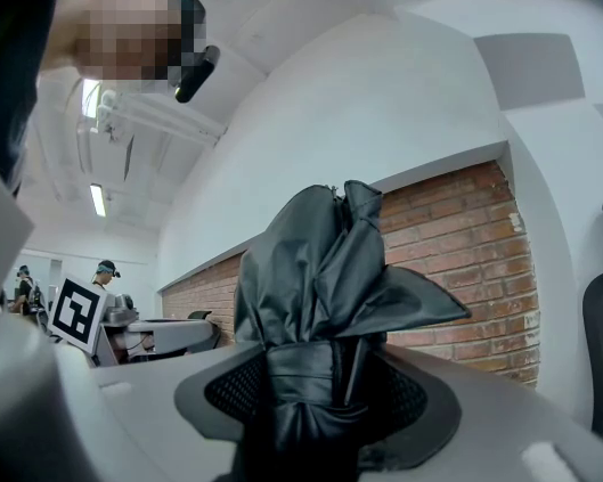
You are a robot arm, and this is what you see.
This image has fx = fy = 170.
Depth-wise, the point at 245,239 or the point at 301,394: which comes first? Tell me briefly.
Going with the point at 301,394.
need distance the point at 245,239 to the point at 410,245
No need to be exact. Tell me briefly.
Just about 77 centimeters.
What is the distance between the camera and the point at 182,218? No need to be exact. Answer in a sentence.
The point at 182,218 sits about 200 centimeters away.
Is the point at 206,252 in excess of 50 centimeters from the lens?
yes
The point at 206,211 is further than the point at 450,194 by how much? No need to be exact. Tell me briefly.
Looks like 95 centimeters.
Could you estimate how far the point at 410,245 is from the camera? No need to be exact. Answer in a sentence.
It's 50 centimeters away.
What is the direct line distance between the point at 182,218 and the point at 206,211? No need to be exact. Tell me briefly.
~95 centimeters
